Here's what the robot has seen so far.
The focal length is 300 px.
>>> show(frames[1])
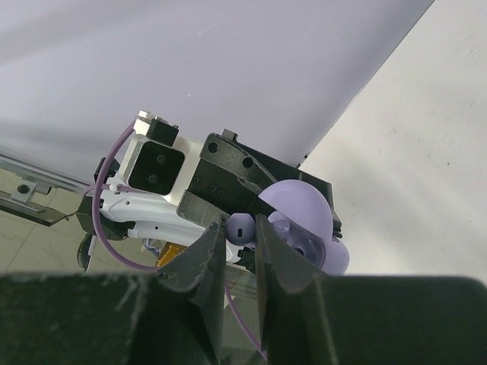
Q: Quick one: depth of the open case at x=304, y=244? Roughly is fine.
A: ~14 cm
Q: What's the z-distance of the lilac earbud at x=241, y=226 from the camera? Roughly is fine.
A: ~14 cm
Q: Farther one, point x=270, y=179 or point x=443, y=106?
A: point x=443, y=106
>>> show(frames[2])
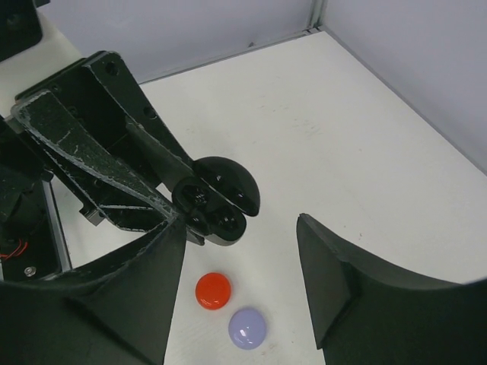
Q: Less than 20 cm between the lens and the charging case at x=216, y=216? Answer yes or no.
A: yes
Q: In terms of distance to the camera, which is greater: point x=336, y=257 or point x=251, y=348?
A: point x=251, y=348
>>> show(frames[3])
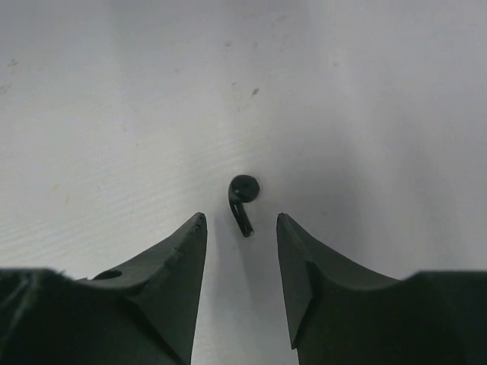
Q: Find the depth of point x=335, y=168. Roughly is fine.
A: ~16 cm
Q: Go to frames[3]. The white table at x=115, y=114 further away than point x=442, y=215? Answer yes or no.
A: yes
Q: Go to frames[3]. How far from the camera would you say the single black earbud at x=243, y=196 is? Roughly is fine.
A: ~16 cm
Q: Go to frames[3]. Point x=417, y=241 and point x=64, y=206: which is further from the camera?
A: point x=64, y=206
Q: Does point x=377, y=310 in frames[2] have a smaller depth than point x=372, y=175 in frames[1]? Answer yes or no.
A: yes
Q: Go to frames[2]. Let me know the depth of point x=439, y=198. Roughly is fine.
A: ~51 cm
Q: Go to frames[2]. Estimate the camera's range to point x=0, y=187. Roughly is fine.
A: ~27 cm
